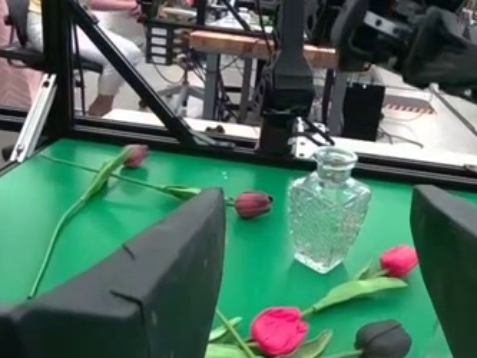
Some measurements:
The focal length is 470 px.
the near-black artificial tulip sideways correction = Right by 79 millimetres
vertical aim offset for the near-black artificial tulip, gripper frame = Down by 228 millimetres
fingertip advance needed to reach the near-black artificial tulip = 195 millimetres
